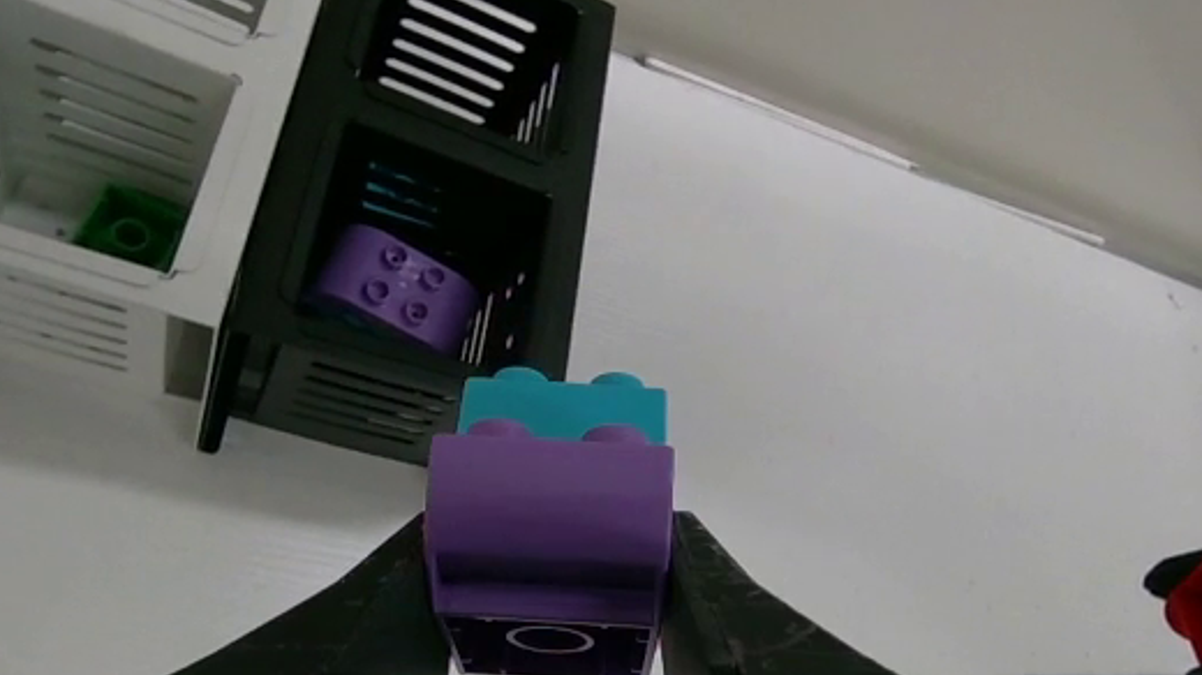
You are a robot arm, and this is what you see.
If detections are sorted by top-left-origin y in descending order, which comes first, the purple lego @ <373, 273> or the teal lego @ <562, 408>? The teal lego
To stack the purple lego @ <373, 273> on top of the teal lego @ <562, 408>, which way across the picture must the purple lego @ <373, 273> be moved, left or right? Right
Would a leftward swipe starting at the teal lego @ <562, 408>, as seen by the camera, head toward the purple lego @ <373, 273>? Yes
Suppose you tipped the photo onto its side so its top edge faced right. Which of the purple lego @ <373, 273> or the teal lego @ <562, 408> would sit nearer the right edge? The purple lego
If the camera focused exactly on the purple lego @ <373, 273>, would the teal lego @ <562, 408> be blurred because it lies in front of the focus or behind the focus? In front of the focus
